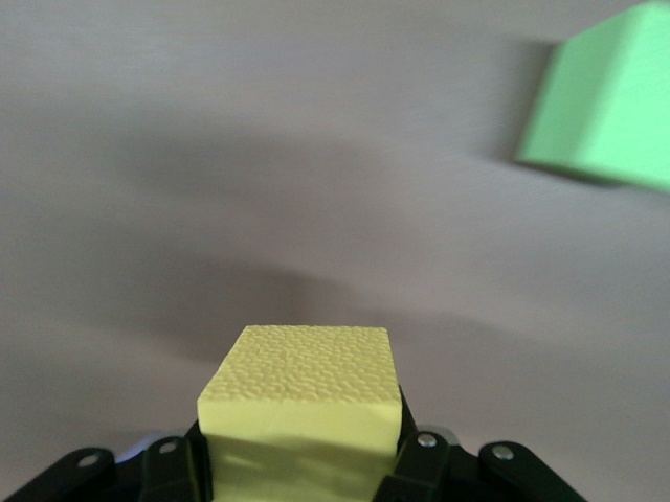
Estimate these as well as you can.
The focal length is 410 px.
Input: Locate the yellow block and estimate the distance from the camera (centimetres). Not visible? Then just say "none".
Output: (303, 410), 11.7 cm
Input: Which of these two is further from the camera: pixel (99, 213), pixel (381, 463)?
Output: pixel (99, 213)
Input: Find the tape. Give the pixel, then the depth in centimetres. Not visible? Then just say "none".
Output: none
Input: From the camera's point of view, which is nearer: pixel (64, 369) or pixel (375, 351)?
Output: pixel (375, 351)
